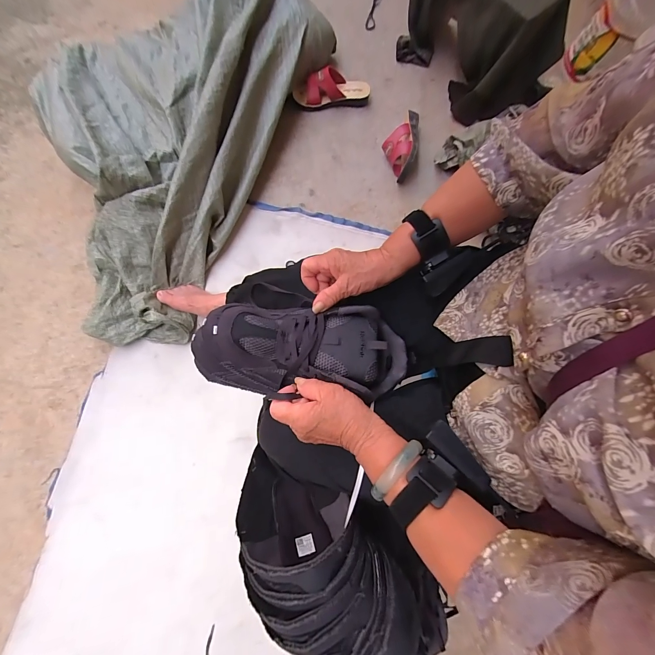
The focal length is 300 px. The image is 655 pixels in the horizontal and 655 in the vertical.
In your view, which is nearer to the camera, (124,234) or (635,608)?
(635,608)

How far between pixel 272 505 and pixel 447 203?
1.694 ft

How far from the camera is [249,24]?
80.5 cm

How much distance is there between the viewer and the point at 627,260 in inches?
7.06

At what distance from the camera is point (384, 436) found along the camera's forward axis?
0.953 feet

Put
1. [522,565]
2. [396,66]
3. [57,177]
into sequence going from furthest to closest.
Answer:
[396,66], [57,177], [522,565]

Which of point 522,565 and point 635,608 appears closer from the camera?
point 635,608

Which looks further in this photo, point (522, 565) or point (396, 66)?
point (396, 66)

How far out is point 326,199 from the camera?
900 mm

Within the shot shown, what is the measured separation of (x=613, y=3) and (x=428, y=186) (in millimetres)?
635

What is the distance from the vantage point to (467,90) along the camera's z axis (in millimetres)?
962

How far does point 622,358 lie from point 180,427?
0.782 metres

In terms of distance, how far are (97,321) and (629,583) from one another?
921mm

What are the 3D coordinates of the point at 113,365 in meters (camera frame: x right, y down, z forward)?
(-0.534, 0.095, 0.761)

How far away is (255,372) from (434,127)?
102.5 centimetres

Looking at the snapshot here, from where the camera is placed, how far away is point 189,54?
0.846 metres

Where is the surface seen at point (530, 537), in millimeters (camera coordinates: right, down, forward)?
(160, 165, 240)

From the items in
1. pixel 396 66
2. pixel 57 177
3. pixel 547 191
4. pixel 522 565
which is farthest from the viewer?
pixel 396 66

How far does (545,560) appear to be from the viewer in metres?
0.217

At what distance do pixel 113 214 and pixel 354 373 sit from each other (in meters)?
0.716

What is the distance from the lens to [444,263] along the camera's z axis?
37.0 centimetres

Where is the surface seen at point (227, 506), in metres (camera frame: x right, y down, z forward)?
(-0.231, 0.413, 0.704)

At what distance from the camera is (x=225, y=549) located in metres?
0.682
